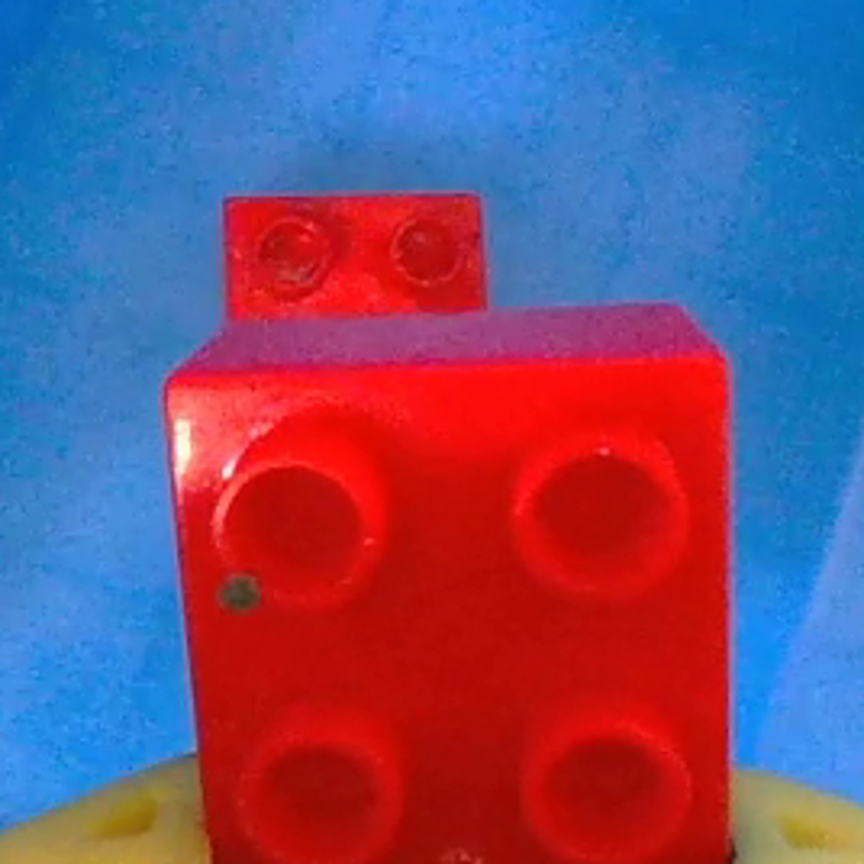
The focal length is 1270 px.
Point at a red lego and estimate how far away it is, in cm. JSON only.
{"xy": [456, 520], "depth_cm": 6.9}
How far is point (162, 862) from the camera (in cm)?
7.4
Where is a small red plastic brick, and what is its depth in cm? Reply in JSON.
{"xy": [298, 253], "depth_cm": 15.1}
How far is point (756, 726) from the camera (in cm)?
17.7
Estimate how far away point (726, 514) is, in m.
0.07
